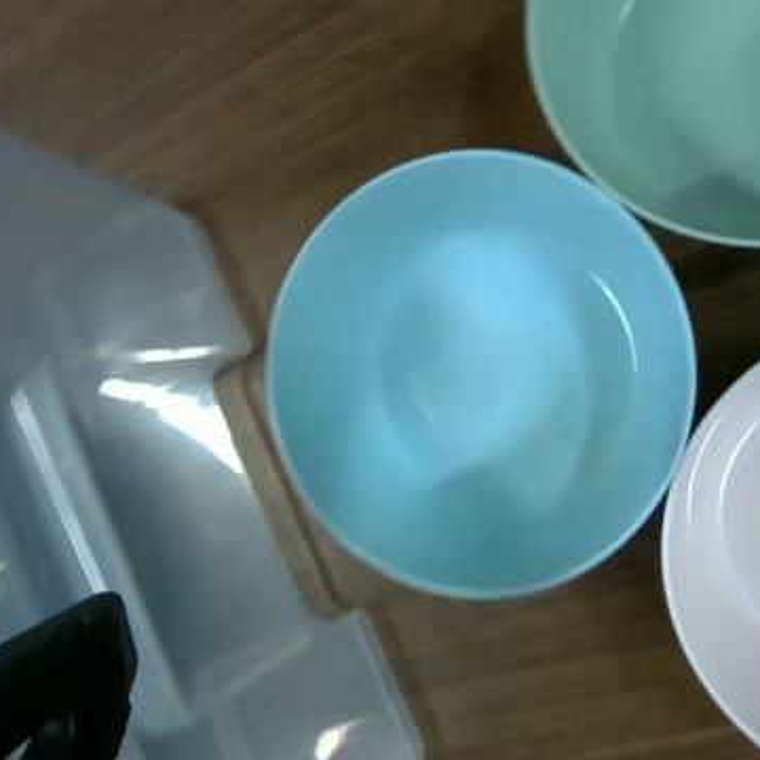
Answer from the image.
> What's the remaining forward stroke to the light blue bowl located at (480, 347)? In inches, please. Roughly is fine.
About 6 in, forward only.
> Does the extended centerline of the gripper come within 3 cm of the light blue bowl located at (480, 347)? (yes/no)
yes
